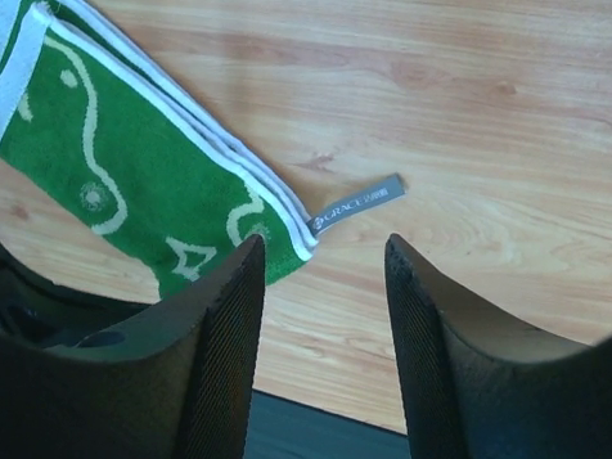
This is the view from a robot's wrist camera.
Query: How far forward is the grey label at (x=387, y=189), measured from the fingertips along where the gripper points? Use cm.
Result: 10.1
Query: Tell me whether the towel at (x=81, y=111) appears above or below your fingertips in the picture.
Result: above
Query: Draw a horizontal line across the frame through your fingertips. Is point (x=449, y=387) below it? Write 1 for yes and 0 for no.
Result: 1
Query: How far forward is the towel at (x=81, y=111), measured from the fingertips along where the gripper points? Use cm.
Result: 15.8
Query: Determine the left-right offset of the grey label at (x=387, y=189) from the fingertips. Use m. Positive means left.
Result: -0.035
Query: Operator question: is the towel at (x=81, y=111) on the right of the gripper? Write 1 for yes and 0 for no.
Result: 0
